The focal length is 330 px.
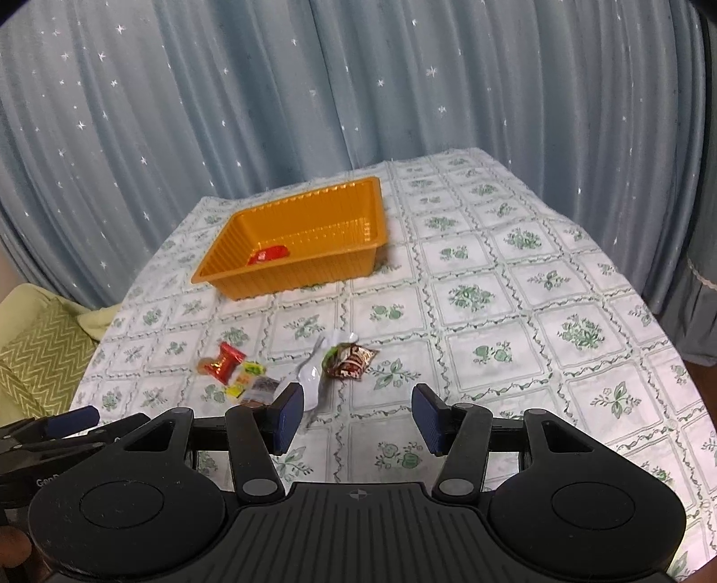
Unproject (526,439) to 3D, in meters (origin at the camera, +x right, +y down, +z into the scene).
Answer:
(0.043, 0.033, 0.073)

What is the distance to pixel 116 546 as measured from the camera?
0.033m

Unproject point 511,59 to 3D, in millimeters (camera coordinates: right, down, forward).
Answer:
(406, -662, 635)

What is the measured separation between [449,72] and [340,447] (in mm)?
808

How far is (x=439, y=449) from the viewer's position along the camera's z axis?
0.095 metres

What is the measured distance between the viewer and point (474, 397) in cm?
27.8

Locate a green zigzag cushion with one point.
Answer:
[40,354]

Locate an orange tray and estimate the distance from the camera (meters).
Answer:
(295, 274), 0.429 meters

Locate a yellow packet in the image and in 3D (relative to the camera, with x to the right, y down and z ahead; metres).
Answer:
(244,375), at (-0.125, 0.072, 0.351)

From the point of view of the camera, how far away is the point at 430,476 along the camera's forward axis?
0.774 ft

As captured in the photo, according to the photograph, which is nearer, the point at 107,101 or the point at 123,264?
the point at 107,101

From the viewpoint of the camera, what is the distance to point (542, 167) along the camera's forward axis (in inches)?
32.98

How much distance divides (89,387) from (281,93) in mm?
746

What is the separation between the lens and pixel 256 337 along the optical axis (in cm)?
40.8

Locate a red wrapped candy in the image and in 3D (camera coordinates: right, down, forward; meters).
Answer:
(223, 362), at (-0.156, 0.061, 0.366)

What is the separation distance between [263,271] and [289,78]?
0.536m

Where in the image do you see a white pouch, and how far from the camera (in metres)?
(313, 381), 0.308 metres

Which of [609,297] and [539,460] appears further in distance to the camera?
[609,297]

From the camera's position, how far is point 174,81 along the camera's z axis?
0.626 metres

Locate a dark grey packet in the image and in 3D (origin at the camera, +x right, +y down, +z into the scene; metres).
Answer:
[261, 389], at (-0.096, 0.079, 0.318)

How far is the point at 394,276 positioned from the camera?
43.2 centimetres

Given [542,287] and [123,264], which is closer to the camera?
[542,287]

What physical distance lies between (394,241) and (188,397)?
35.5cm
